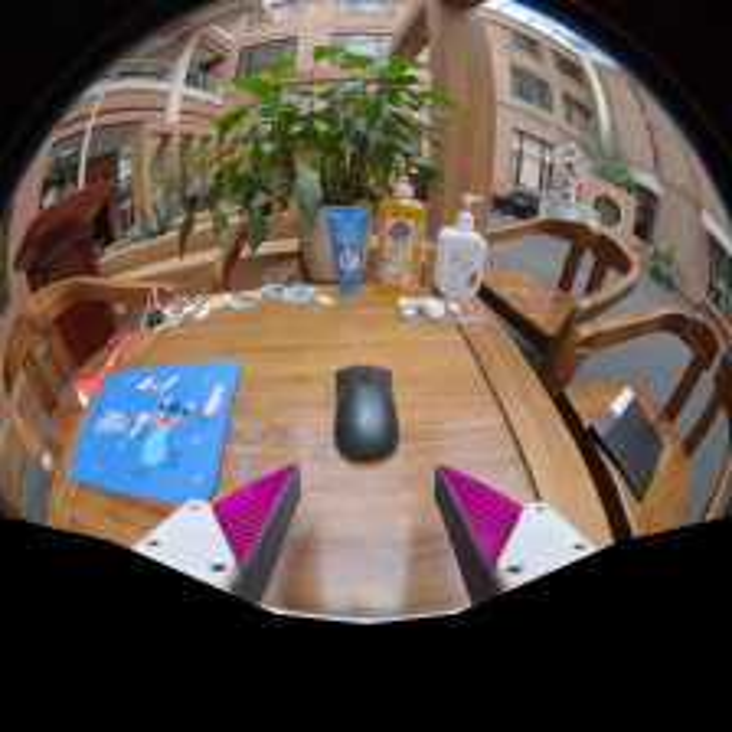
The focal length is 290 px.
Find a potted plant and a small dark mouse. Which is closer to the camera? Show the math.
Potted plant: at (295, 158), depth ≈ 65.7 cm
Small dark mouse: at (367, 429), depth ≈ 25.0 cm
Comparison: 25.0 < 65.7
Closer to the camera: small dark mouse
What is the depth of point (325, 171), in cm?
75.8
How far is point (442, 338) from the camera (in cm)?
41.4
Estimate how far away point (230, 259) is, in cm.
81.9
